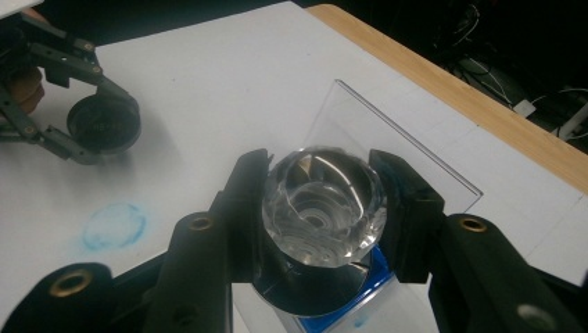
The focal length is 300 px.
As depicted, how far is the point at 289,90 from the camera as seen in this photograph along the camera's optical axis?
383mm

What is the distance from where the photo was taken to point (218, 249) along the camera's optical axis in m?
0.06

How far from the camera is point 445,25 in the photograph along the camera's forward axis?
1579 millimetres

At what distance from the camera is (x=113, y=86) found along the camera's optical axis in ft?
0.87

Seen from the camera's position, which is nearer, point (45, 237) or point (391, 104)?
point (45, 237)

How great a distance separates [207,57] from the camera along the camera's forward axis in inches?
16.53

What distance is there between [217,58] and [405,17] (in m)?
1.21

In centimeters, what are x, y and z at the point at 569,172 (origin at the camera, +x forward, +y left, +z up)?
(34.5, -31.8, -0.7)

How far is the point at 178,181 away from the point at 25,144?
0.17 m

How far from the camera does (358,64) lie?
0.43m

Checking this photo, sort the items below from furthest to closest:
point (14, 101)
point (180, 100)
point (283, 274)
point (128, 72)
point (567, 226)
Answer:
point (128, 72), point (180, 100), point (567, 226), point (14, 101), point (283, 274)

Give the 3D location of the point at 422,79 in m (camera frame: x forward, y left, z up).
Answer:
(0.446, -0.192, 0.129)

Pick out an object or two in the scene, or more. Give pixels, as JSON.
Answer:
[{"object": "glass stamp", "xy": [322, 204]}]

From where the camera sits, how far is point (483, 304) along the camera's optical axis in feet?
0.17

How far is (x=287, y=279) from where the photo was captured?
0.10m

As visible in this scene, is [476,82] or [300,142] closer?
[300,142]

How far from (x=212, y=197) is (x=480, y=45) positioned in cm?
200.2

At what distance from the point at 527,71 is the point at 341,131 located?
1.80 meters
